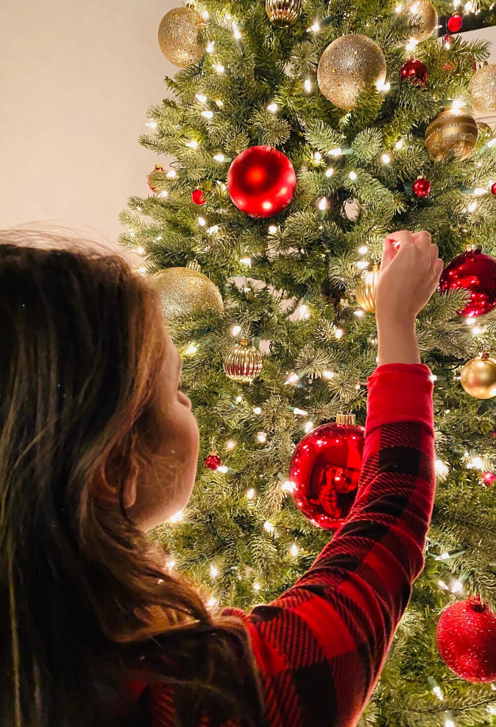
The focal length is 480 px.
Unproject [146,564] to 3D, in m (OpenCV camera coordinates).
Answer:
(-0.08, 0.15, 0.36)

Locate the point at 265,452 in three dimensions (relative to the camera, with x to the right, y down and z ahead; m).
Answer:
(0.03, 0.14, 0.78)

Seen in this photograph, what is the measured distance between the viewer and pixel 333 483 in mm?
603

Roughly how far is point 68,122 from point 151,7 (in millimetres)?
571

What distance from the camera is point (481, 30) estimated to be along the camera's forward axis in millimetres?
1627

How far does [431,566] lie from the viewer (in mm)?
802

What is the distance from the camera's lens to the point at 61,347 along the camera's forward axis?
337 millimetres

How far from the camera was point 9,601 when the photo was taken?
301 mm

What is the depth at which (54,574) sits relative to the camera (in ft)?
1.01

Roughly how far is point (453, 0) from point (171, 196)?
2.18 ft

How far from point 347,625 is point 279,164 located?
2.11ft

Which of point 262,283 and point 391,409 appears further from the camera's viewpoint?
point 262,283

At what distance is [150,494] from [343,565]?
0.17 metres

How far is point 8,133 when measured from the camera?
1692 millimetres

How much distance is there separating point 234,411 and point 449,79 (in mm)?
700

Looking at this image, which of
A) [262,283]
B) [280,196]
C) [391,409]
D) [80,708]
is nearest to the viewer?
[80,708]

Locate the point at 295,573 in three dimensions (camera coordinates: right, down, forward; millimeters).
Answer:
(86, 380, 865)

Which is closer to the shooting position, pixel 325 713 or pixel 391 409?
pixel 325 713

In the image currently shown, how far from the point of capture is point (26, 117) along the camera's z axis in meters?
1.71

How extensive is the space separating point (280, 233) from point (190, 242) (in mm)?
199

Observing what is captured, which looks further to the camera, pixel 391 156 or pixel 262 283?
pixel 262 283

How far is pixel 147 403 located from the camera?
1.31 ft

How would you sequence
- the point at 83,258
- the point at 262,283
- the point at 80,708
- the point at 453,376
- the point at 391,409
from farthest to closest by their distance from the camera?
1. the point at 262,283
2. the point at 453,376
3. the point at 391,409
4. the point at 83,258
5. the point at 80,708
